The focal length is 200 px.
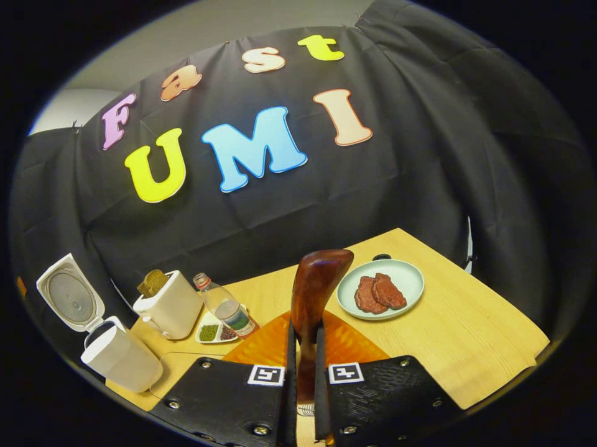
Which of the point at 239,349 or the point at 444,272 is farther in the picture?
the point at 444,272

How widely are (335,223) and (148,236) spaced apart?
0.85 metres

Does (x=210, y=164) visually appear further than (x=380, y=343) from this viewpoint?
Yes

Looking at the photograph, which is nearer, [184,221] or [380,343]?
[380,343]

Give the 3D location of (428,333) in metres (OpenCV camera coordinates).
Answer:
(0.239, 0.231, 0.256)

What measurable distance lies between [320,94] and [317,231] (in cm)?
63.2

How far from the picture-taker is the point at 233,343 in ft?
1.28

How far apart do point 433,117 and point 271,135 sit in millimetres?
628

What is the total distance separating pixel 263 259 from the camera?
2.609 ft

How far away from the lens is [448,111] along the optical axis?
456 mm

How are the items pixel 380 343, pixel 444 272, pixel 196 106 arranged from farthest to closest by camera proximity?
1. pixel 196 106
2. pixel 444 272
3. pixel 380 343

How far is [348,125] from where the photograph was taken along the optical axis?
2.175ft

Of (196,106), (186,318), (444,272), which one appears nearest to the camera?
(444,272)

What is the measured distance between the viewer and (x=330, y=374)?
5.9 cm

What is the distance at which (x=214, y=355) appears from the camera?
1.165ft

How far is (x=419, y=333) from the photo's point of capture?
10.58 inches

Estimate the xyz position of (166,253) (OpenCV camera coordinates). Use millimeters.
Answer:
(-617, 156, 781)

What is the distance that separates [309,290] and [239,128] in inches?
30.07

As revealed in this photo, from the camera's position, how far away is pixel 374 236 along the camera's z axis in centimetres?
76.4

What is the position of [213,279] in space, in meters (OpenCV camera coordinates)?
(-0.390, 0.290, 0.826)

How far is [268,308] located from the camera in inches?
19.74

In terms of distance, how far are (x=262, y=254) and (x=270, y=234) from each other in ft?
0.33

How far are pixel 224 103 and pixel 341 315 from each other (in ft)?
3.00
